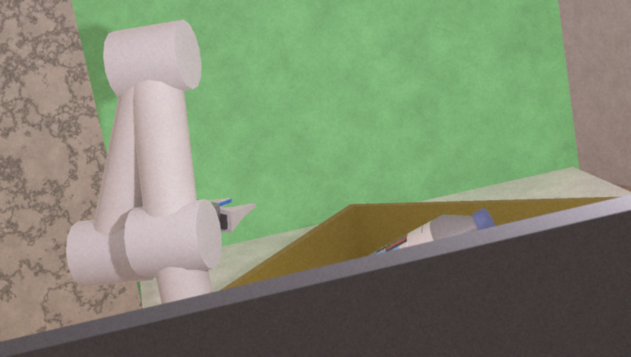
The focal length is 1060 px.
- depth to pixel 232,172: 1.9 m
- pixel 176,41 distance from lens: 1.3 m
- nearer the camera, pixel 524,272 or pixel 294,253: pixel 524,272
- camera range to pixel 121,172: 1.4 m
- pixel 407,227 distance from lens: 1.5 m
